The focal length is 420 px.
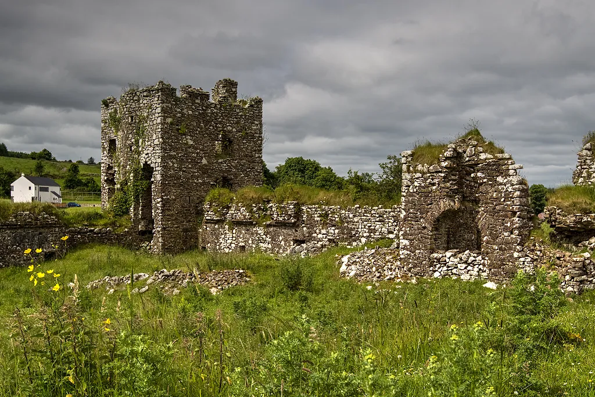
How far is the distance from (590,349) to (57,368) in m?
6.27

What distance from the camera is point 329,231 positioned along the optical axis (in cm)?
1716

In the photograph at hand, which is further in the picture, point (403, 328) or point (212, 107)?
point (212, 107)

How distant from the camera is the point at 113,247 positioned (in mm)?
21016

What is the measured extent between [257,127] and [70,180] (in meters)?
69.8

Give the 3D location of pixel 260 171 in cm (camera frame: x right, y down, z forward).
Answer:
(-217, -154, 2402)

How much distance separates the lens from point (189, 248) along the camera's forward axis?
21.9 m

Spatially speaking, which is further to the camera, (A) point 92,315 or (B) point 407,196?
(B) point 407,196

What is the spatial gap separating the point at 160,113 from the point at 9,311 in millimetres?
12383

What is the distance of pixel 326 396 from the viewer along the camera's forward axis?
3354 millimetres

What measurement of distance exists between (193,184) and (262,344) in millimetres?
16794

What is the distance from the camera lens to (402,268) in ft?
43.0

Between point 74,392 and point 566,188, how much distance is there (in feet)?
42.4

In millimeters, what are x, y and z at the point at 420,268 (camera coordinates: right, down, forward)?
(3832, 2174, 12961)

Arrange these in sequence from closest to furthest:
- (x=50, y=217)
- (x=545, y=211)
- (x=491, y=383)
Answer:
1. (x=491, y=383)
2. (x=545, y=211)
3. (x=50, y=217)

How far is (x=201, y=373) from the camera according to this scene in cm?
428

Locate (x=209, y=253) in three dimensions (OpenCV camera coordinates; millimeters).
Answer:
(-4100, 2571, 19359)

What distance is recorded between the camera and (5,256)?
1838 cm

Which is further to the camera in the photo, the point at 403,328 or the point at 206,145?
the point at 206,145

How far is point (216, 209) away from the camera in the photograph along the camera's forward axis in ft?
69.5

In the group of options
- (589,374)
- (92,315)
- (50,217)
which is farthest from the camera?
(50,217)

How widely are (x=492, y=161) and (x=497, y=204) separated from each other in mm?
1281

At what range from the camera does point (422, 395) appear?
11.9 ft
